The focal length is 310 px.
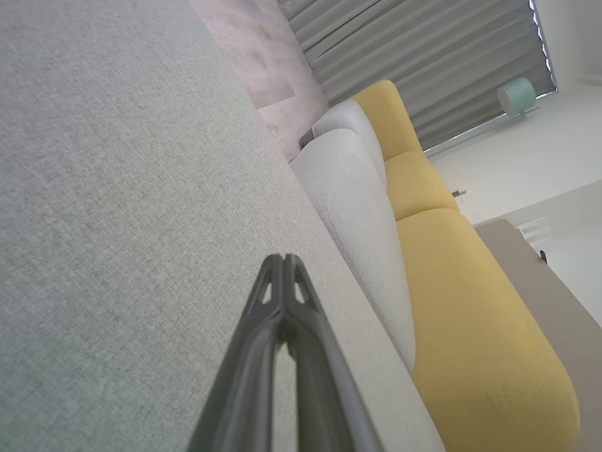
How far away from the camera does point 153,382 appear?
0.13 metres

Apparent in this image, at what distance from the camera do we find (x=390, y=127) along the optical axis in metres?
2.70

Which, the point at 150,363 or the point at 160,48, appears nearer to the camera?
the point at 150,363

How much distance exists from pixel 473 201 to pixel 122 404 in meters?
2.38

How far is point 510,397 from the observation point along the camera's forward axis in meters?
0.71

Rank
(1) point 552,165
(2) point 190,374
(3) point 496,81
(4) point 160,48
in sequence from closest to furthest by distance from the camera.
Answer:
(2) point 190,374 < (4) point 160,48 < (1) point 552,165 < (3) point 496,81

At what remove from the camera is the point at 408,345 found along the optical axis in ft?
2.62

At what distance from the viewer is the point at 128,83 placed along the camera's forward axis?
0.632 ft

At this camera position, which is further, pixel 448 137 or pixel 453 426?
pixel 448 137

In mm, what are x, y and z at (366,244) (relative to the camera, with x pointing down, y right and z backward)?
(43, 151, -722)

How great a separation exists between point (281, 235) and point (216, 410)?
0.767 feet

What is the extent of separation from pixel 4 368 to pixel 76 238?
0.182 feet

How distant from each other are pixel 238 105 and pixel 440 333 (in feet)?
2.92

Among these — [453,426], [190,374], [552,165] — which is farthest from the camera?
[552,165]

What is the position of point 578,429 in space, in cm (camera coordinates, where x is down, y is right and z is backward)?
(51.2, 70.0, -74.6)

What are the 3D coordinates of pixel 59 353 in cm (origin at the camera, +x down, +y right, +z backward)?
(4.8, -9.1, -10.5)

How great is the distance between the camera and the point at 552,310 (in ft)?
3.88

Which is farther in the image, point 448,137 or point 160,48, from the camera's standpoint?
point 448,137

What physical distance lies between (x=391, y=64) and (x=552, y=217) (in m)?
2.27

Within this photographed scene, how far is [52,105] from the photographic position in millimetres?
140

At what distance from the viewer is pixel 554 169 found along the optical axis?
1.98 m

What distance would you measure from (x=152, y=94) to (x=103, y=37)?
0.142ft

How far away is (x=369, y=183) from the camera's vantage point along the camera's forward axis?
106.2cm
